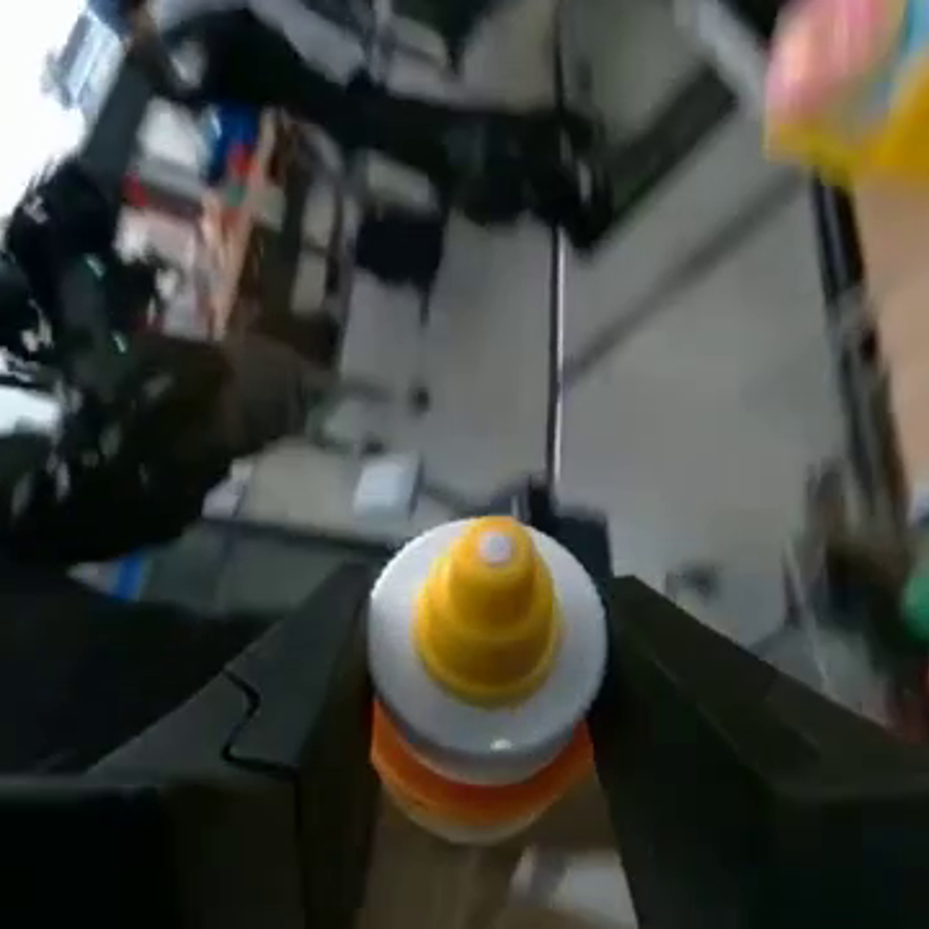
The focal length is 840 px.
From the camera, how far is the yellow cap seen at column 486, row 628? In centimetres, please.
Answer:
Looks like 8.2 cm.
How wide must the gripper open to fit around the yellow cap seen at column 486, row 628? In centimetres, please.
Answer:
My estimate is 1.4 cm.
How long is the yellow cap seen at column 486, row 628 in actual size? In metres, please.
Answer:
About 0.019 m.
